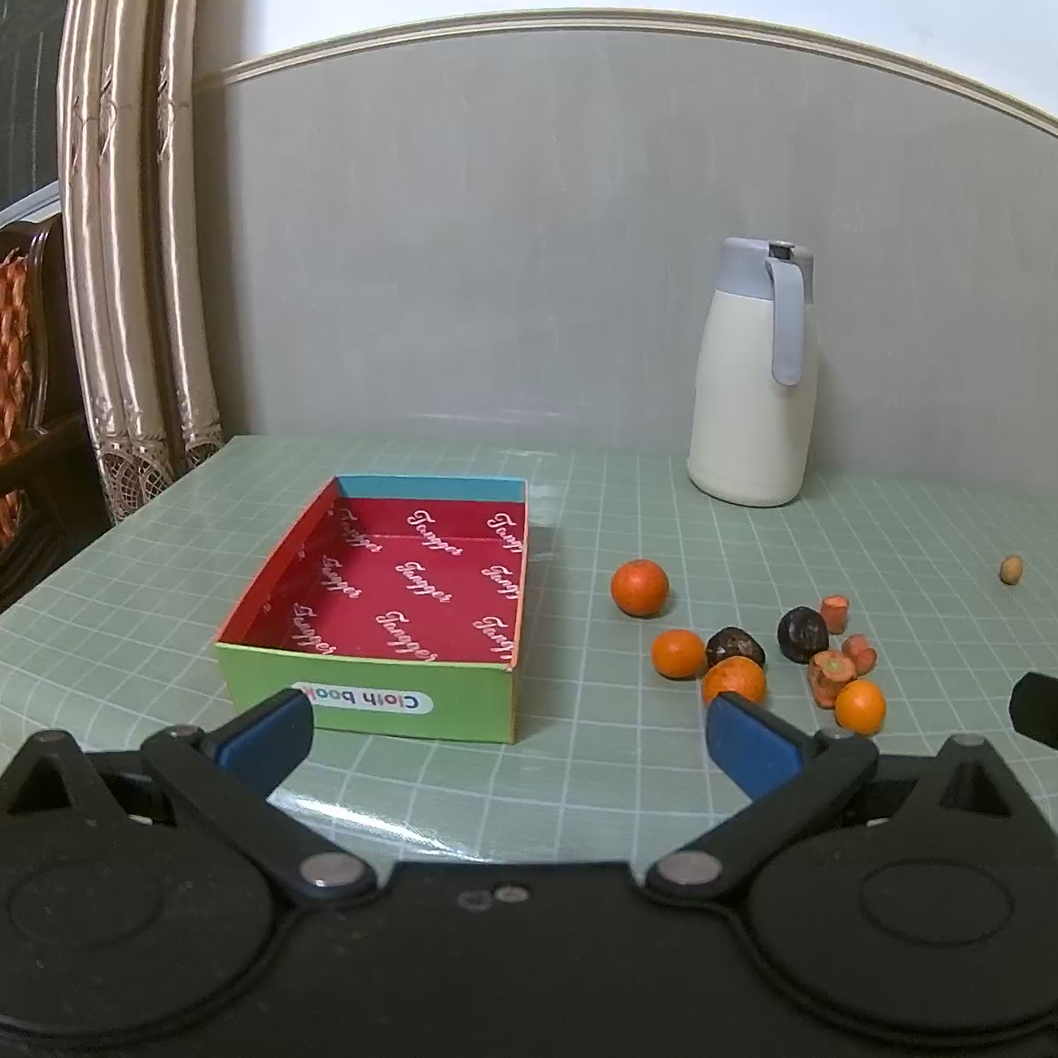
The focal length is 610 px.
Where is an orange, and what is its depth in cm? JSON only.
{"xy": [639, 585], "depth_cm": 41.2}
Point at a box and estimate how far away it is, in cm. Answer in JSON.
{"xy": [386, 608], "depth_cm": 42.8}
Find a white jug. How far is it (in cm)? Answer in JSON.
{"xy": [756, 376], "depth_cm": 52.1}
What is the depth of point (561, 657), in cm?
39.0
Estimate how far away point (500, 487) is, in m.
0.495
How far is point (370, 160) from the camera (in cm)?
62.5
